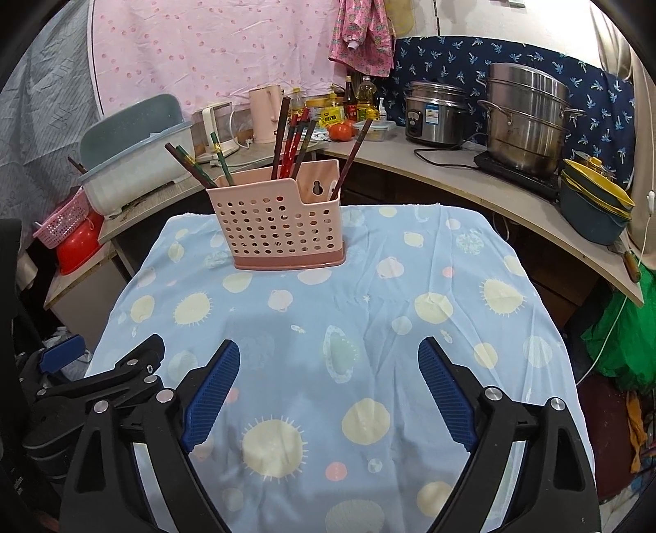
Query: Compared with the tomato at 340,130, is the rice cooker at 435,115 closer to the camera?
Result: yes
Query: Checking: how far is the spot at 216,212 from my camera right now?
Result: 340 millimeters
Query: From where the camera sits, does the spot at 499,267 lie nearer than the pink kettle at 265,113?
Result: yes
